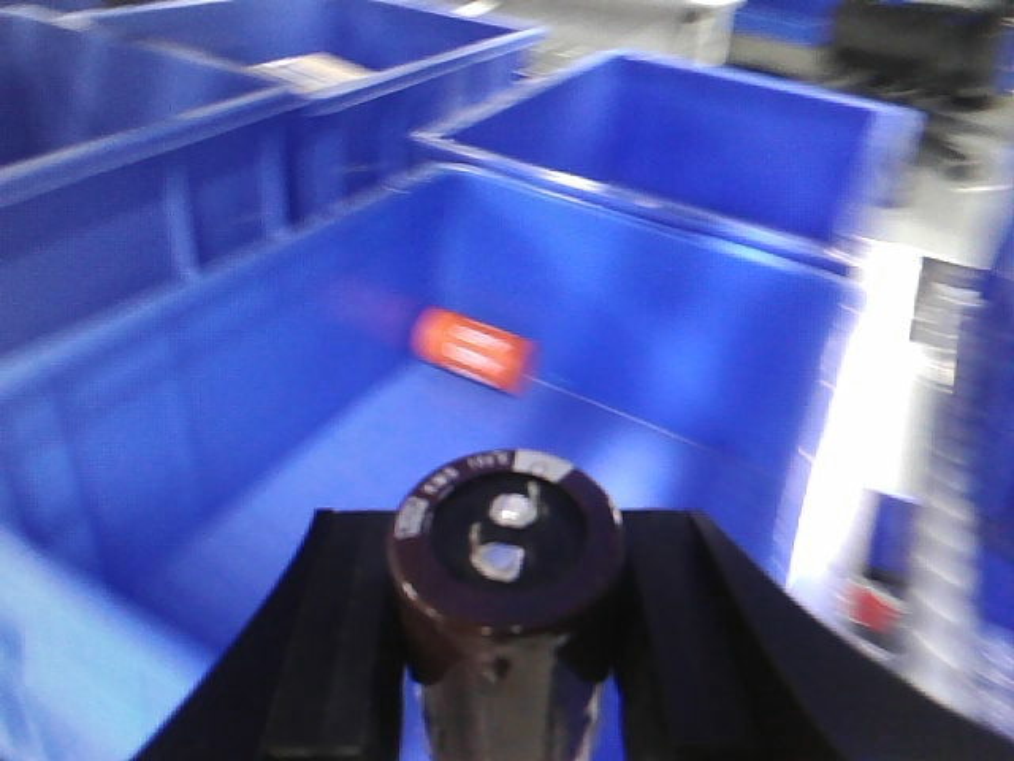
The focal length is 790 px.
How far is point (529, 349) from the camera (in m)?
0.608
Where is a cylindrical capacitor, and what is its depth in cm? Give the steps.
Pixel: (504, 550)
Edge pixels: (400, 605), (612, 605)
Size in pixels = 612 − 400 = 212 px
Physical size ≈ 2.6 cm
Depth = focal length × physical size ÷ size in pixels = 790 × 2.6 ÷ 212 = 9.7 cm
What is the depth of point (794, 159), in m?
0.896
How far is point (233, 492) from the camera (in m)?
0.474
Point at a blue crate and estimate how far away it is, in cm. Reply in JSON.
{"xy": [754, 159], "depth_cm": 91.4}
